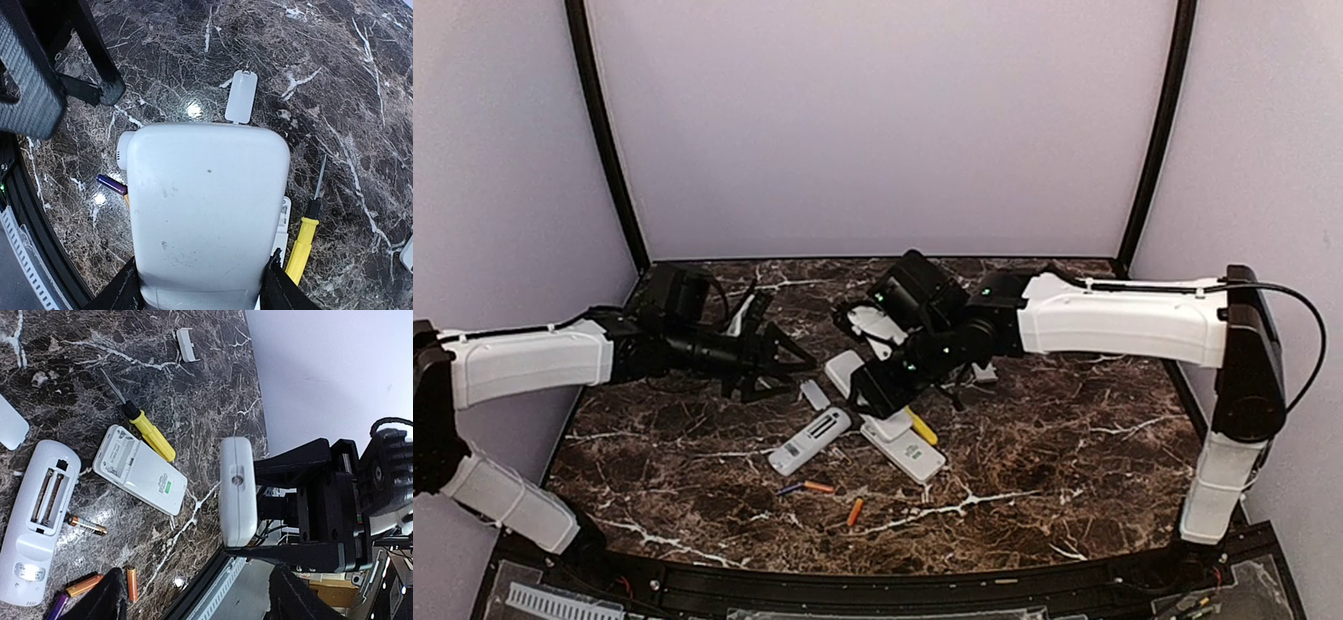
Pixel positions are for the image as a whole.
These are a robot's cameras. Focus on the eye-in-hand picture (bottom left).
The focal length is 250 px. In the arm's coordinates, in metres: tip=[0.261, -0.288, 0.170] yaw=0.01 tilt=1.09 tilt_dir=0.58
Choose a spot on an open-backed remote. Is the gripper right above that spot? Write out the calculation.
Open-backed remote: at (37, 519)
Spot straight below the gripper: (49, 525)
Gap right in the picture ≈ -0.009 m
Gap up in the picture ≈ 0.005 m
Picture right, in the arm's axes = (cos(yaw), sin(yaw)) = (cos(0.01), sin(0.01)) = (1.000, 0.010)
Picture up, in the arm's axes = (-sin(yaw), cos(yaw)) = (-0.010, 1.000)
Move = gap right × picture right + gap up × picture up = -0.009 × (1.000, 0.010) + 0.005 × (-0.010, 1.000) = (-0.009, 0.005) m
Target = tip + move = (0.261, -0.288) + (-0.009, 0.005) = (0.252, -0.283) m
Distance to move = √((-0.009)² + 0.005²) = 0.010 m
Lined up (within 0.02 m)? 0.010 < 0.02, so yes
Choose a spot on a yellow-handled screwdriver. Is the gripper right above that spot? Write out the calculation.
Yellow-handled screwdriver: at (148, 433)
Spot straight below the gripper: (49, 525)
Gap right in the picture ≈ 0.123 m
Gap up in the picture ≈ 0.086 m
Picture right, in the arm's axes = (cos(yaw), sin(yaw)) = (cos(0.01), sin(0.01)) = (1.000, 0.010)
Picture up, in the arm's axes = (-sin(yaw), cos(yaw)) = (-0.010, 1.000)
Move = gap right × picture right + gap up × picture up = 0.123 × (1.000, 0.010) + 0.086 × (-0.010, 1.000) = (0.122, 0.087) m
Target = tip + move = (0.261, -0.288) + (0.122, 0.087) = (0.383, -0.201) m
Distance to move = √(0.122² + 0.087²) = 0.150 m
Lined up (within 0.02 m)? 0.150 ≥ 0.02, so no
